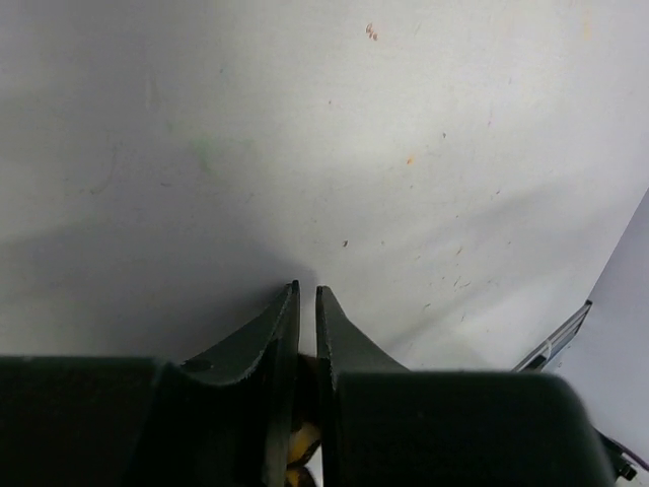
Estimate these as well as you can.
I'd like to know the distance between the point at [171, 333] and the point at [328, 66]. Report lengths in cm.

9.3 cm

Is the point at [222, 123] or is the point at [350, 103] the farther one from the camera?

the point at [350, 103]

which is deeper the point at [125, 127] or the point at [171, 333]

the point at [171, 333]

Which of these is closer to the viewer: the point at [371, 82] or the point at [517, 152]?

the point at [371, 82]

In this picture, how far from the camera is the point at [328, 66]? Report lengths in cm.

11.5 cm

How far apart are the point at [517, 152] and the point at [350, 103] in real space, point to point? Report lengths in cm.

13.9 cm

